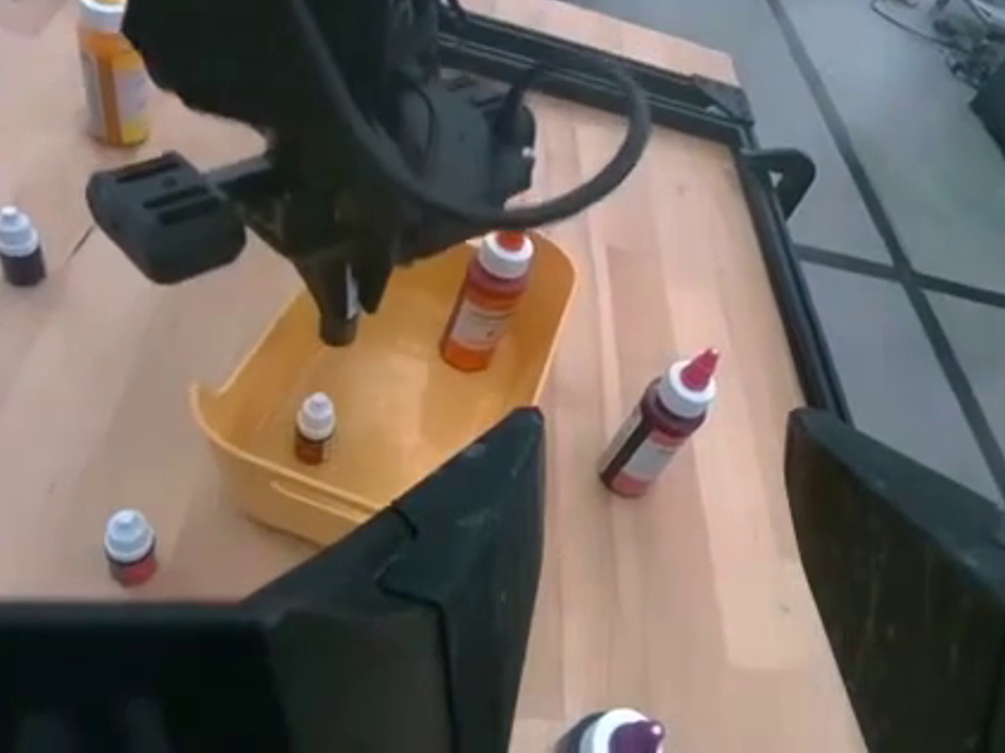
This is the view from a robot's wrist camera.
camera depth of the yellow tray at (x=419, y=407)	444 mm.
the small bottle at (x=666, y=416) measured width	31 mm.
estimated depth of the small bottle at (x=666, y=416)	408 mm.
